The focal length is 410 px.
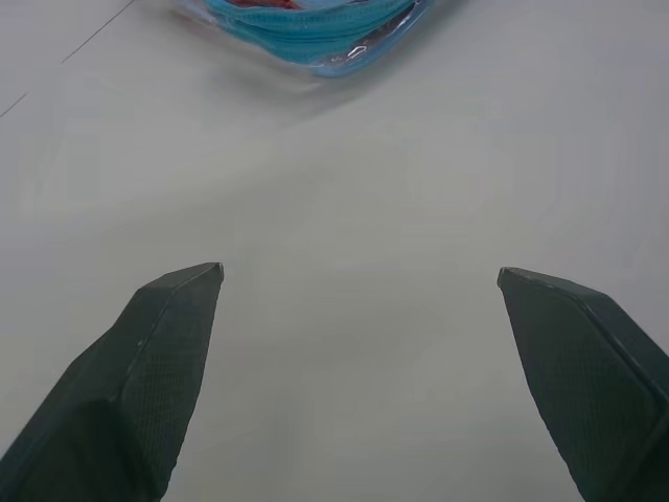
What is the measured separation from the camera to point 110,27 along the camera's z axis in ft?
0.930

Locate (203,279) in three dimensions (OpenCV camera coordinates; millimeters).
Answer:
(-28, 6, 88)

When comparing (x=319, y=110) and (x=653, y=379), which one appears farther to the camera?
(x=319, y=110)

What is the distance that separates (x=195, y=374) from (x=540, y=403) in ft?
0.223

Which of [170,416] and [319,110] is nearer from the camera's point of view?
[170,416]

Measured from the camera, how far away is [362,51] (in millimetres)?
203

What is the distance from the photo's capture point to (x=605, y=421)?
63mm

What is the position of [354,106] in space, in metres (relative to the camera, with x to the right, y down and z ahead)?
(0.010, -0.072, 0.204)

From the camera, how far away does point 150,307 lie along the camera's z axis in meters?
0.068

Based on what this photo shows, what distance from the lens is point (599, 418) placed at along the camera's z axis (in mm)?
64

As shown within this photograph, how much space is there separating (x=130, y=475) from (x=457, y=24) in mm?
235

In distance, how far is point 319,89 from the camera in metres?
0.212

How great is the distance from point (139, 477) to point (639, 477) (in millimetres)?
73

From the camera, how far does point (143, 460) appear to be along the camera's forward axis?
0.201 ft

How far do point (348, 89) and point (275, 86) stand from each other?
4.0 cm

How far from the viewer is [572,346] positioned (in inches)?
2.81

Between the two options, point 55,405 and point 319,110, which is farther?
point 319,110

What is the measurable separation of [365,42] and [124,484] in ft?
0.665

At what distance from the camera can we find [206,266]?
0.320ft

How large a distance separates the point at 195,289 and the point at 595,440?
0.075 metres

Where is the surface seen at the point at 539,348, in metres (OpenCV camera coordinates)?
(0.041, 0.019, 0.081)
